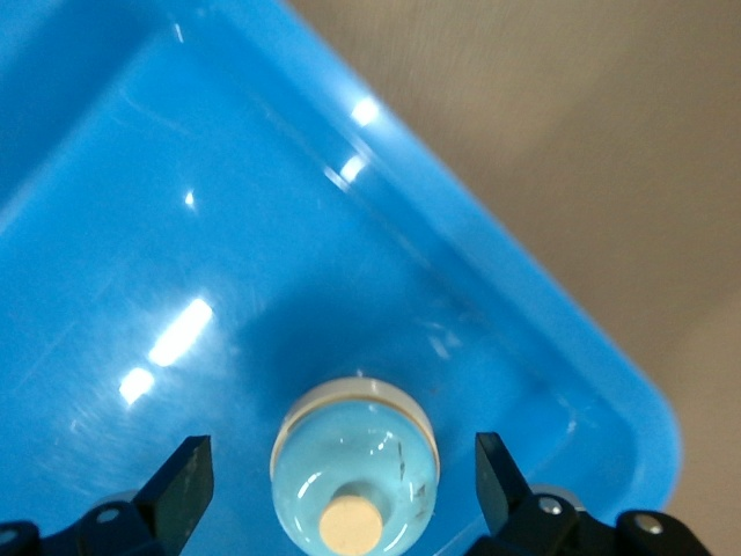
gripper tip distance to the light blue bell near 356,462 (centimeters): 1.9
